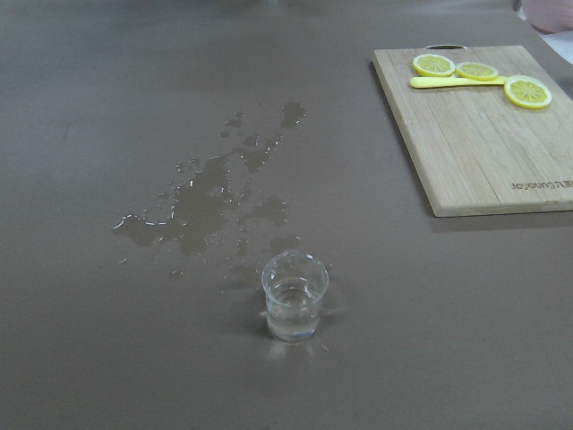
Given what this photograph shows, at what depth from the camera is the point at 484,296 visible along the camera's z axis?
36.9 cm

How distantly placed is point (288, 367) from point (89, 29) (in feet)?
2.231

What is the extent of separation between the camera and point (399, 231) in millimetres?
419

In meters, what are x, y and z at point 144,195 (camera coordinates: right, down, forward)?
(-0.156, -0.020, 0.450)

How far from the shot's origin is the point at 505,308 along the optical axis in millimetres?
361

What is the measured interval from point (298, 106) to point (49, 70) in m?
0.384

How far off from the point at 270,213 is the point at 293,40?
38.8 centimetres

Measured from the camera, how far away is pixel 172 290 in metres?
0.372

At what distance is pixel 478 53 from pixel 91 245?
599mm

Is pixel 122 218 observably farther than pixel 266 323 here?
Yes

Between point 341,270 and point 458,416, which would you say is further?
point 341,270

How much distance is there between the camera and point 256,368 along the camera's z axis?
325 millimetres

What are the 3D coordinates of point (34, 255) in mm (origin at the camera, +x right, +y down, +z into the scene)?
(-243, 40, 396)

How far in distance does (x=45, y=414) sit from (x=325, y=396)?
20.6 cm

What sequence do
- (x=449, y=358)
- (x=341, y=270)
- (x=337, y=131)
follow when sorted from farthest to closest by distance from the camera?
(x=337, y=131) → (x=341, y=270) → (x=449, y=358)

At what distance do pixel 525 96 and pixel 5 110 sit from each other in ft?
2.256

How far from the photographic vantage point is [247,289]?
373 mm

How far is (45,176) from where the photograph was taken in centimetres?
46.9

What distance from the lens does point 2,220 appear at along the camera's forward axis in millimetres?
425

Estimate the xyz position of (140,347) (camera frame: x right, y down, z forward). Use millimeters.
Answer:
(-120, 108, 336)

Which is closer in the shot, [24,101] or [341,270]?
[341,270]

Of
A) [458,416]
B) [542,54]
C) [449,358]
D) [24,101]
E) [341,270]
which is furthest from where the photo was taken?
[542,54]

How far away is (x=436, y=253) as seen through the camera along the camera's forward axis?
1.312 ft
